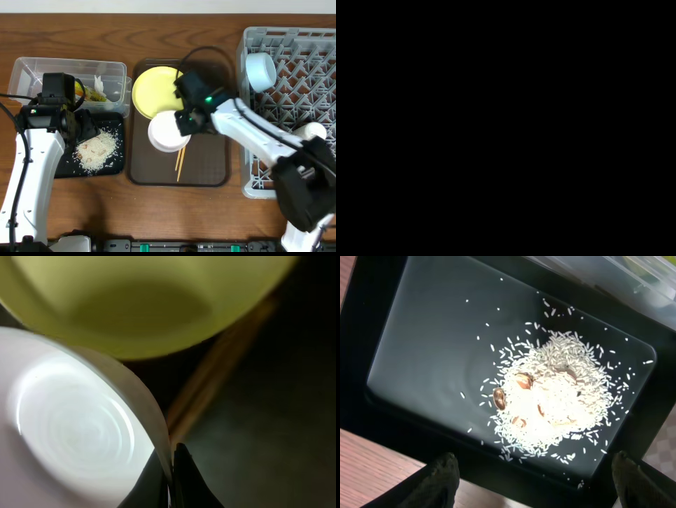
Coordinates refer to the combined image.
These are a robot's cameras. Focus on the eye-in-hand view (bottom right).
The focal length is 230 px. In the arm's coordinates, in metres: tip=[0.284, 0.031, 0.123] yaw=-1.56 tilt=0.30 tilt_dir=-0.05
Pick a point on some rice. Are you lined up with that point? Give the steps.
Rice: pixel (549, 399)
Where the gripper would land: (530, 397)
Error right in the image ≈ 0.018 m
Error up in the image ≈ -0.001 m
Image right, in the arm's axes = (cos(yaw), sin(yaw)) = (cos(-1.56), sin(-1.56)) = (0.011, -1.000)
Image up, in the arm's axes = (-sin(yaw), cos(yaw)) = (1.000, 0.011)
Move = error right × image right + error up × image up = 0.018 × (0.011, -1.000) + (-0.001) × (1.000, 0.011) = (-0.001, -0.018) m
Goal = tip + move = (0.284, 0.031) + (-0.001, -0.018) = (0.283, 0.013) m
Distance to move = √((-0.001)² + (-0.018)²) = 0.018 m
Lined up (within 0.02 m)? 0.018 < 0.02, so yes
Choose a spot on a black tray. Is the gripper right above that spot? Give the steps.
Black tray: pixel (349, 361)
Where the gripper would land: (530, 397)
Error right in the image ≈ -0.159 m
Error up in the image ≈ 0.034 m
Image right, in the arm's axes = (cos(yaw), sin(yaw)) = (cos(-1.56), sin(-1.56)) = (0.011, -1.000)
Image up, in the arm's axes = (-sin(yaw), cos(yaw)) = (1.000, 0.011)
Move = error right × image right + error up × image up = -0.159 × (0.011, -1.000) + 0.034 × (1.000, 0.011) = (0.032, 0.159) m
Goal = tip + move = (0.284, 0.031) + (0.032, 0.159) = (0.316, 0.190) m
Distance to move = √(0.032² + 0.159²) = 0.162 m
Lined up (within 0.02 m)? 0.162 ≥ 0.02, so no
